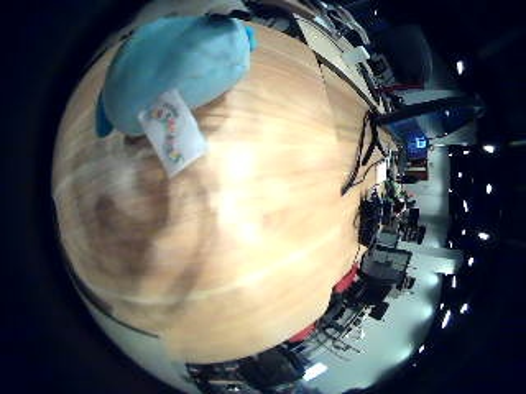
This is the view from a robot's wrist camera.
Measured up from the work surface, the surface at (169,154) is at two inches.
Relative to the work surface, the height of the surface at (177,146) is two inches.
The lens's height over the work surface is five inches.
